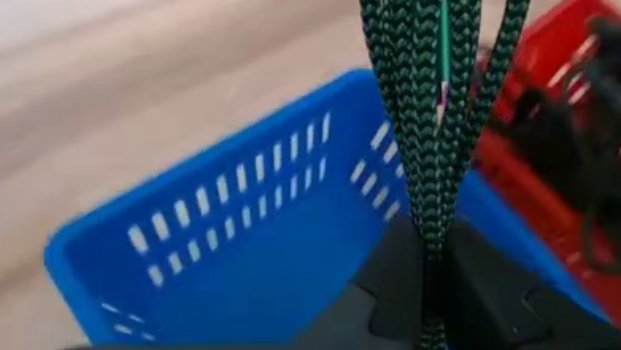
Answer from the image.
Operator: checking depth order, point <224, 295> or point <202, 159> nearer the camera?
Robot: Point <202, 159>.
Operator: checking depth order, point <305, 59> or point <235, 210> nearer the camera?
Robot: Point <235, 210>.
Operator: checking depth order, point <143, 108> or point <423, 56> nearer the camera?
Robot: Point <423, 56>.
